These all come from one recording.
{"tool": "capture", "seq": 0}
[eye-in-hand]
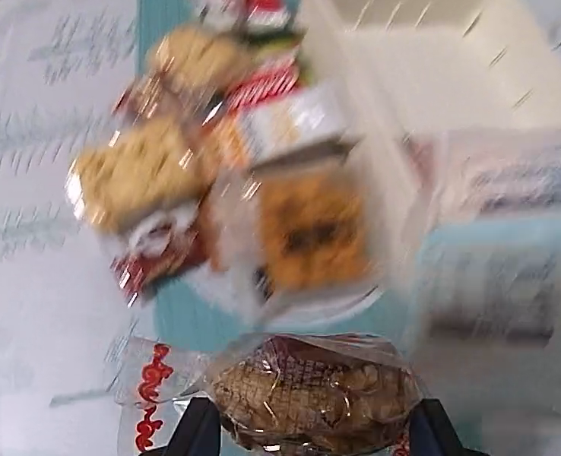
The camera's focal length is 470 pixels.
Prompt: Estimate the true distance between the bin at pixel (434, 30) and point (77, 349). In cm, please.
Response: 48.3cm

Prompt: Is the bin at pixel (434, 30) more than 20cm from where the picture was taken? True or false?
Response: true

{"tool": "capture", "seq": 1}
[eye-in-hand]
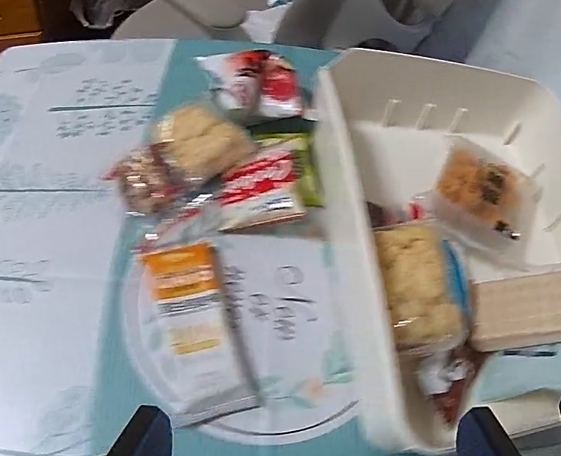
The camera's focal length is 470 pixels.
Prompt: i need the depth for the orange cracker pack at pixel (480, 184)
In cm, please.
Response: 37.2cm

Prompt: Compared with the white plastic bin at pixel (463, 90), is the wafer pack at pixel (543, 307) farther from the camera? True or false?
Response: false

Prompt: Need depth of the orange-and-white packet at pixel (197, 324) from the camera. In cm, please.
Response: 30.1cm

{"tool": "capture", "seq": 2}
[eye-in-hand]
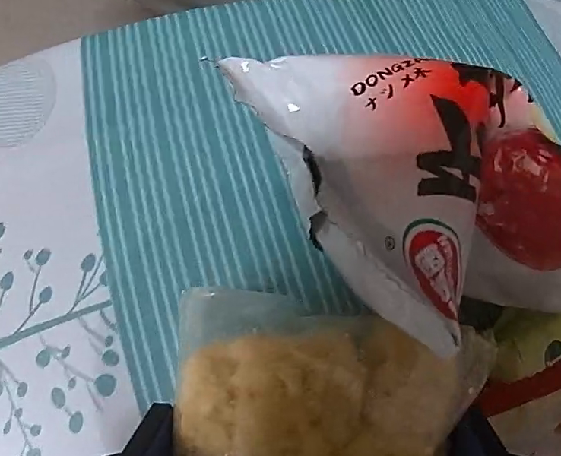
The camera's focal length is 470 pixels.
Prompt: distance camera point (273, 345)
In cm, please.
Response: 10.3cm

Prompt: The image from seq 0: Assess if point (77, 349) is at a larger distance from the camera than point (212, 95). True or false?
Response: false

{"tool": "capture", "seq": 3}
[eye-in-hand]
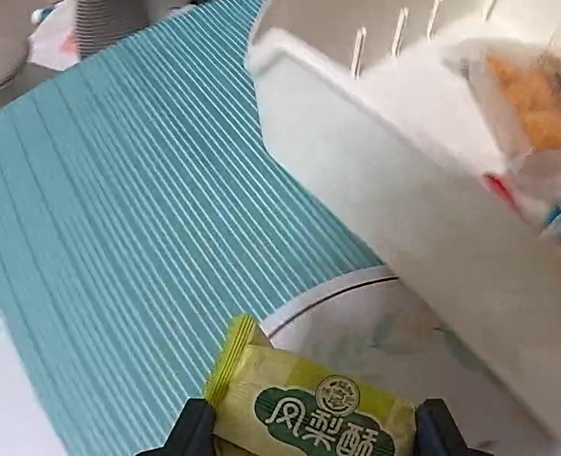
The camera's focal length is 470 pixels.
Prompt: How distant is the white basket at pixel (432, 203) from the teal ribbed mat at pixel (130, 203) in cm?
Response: 14.0cm

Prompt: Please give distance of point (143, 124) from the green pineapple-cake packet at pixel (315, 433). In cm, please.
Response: 19.2cm

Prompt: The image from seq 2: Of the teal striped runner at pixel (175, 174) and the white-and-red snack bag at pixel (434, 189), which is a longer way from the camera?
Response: the teal striped runner

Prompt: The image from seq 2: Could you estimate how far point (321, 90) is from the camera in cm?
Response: 10.5cm

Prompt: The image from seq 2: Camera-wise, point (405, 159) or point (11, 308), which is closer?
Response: point (405, 159)

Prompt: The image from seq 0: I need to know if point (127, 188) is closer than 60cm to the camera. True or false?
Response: true

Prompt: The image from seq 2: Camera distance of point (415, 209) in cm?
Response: 9.2cm

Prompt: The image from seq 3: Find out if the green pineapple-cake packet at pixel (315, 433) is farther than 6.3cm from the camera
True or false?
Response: true

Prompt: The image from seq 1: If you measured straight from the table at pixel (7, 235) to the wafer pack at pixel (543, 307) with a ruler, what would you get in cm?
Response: 41.9cm

